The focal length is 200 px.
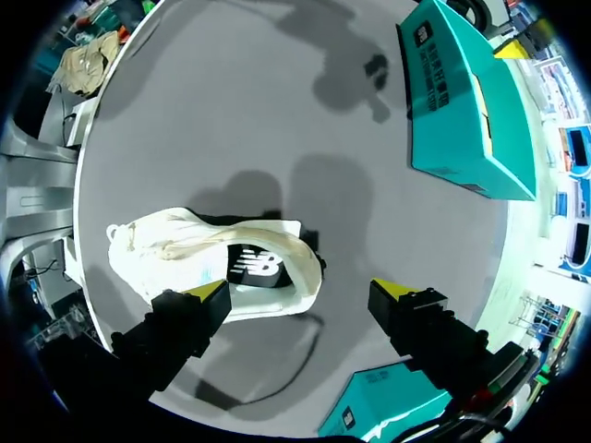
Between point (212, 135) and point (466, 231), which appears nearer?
point (212, 135)

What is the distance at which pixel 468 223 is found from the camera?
291mm

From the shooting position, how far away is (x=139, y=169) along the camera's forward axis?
21.9 centimetres

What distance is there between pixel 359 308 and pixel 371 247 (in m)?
0.10

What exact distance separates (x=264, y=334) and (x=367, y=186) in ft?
0.88

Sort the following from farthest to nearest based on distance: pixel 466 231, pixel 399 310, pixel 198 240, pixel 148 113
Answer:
pixel 466 231 > pixel 148 113 > pixel 198 240 > pixel 399 310

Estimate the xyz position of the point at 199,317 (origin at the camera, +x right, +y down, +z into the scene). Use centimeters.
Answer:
(-4.5, 4.7, 7.1)

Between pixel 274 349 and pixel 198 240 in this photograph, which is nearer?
pixel 198 240

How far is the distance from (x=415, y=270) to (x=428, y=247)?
0.04 meters

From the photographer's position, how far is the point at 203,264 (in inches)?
5.82

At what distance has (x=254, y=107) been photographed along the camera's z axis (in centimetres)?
23.4

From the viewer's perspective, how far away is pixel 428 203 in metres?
0.27

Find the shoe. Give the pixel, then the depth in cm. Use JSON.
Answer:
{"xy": [213, 261], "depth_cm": 15.3}

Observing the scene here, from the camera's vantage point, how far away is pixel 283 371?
0.872ft

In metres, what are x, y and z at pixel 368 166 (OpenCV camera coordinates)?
(0.096, -0.065, 0.258)

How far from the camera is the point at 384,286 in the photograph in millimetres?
90

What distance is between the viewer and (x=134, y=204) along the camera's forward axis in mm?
221

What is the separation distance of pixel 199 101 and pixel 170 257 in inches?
8.61
